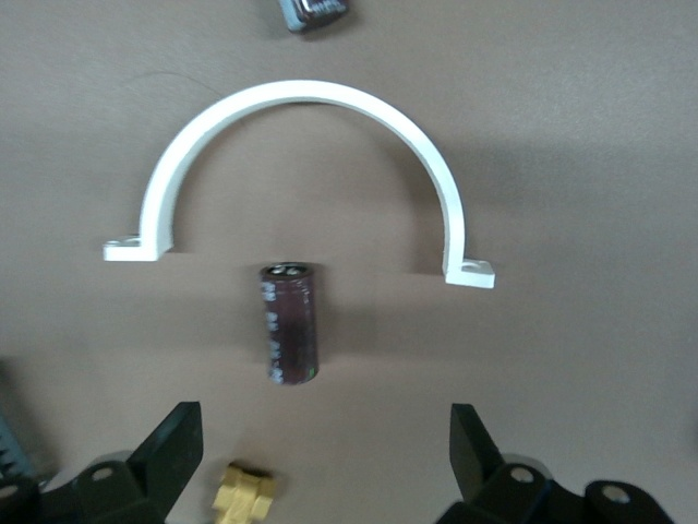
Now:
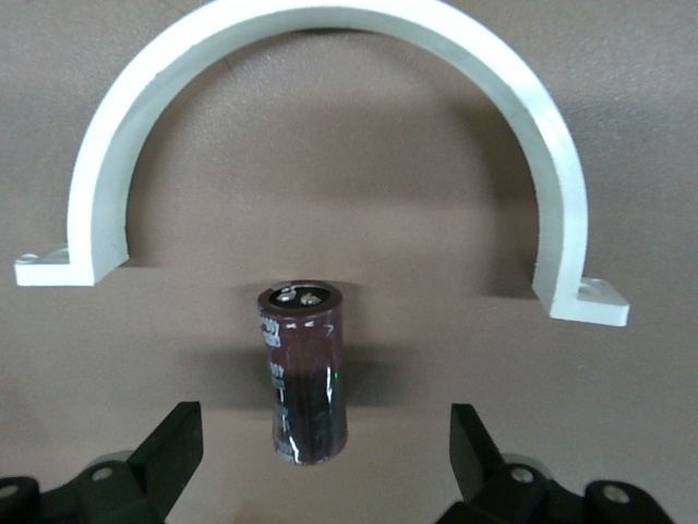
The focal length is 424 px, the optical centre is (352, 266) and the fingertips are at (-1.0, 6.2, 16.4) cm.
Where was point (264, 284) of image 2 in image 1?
[263, 264]
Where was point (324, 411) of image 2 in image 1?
[302, 347]
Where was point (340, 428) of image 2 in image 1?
[313, 361]
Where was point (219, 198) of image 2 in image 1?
[234, 206]
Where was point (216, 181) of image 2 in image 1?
[233, 196]
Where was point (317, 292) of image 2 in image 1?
[298, 268]
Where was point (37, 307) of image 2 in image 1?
[112, 276]
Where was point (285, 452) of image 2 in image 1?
[275, 376]
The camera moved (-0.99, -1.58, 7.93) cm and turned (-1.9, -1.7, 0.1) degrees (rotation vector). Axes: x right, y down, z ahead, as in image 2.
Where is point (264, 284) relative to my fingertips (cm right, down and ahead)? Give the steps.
Match in image 1: (263, 264)
Lens distortion: small
With the camera's turn undone = (263, 264) rotated by (1.9, 1.7, -0.1) degrees = (276, 250)
Shift in y = 250 - 284 = -34 px
Pixels from centre = 250 - 266 = -16 px
Depth = (focal length * move down - pixels from centre * move ahead) / shift = (424 * (-1.58) - (-16) * 7.93) / (-34) = (-669.92 - (-126.88)) / (-34) = -543.04 / (-34) = 16.0 cm
Right of the camera = (x - centre x) * depth / focal length = (264 - 352) * 16.0 / 424 = -3.3 cm
Down from the camera = (y - centre y) * depth / focal length = (284 - 266) * 16.0 / 424 = 0.7 cm
From the fingertips = (right, down, depth) - fingertips = (-3.3, 0.7, 16.0) - (-1.0, 6.2, 16.4) = (-2.3, -5.5, -0.4) cm
Between the fingers? no
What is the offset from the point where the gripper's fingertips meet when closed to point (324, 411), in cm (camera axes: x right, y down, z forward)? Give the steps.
Match in image 1: (302, 347)
Lens distortion: small
With the camera's turn undone = (302, 347) rotated by (1.9, 1.7, -0.1) degrees = (315, 332)
Shift in y = 332 - 411 = -79 px
Pixels from centre = 332 - 266 = 66 px
Depth = (focal length * move down - pixels from centre * move ahead) / shift = (424 * (-1.58) - 66 * 7.93) / (-79) = (-669.92 - 523.38) / (-79) = -1193.3 / (-79) = 15.1 cm
Right of the camera = (x - centre x) * depth / focal length = (324 - 352) * 15.1 / 424 = -1.0 cm
Down from the camera = (y - centre y) * depth / focal length = (411 - 266) * 15.1 / 424 = 5.2 cm
From the fingertips = (right, down, depth) - fingertips = (-1.0, 5.2, 15.1) - (-1.0, 6.2, 16.4) = (0.0, -1.0, -1.3) cm
Between the fingers? maybe
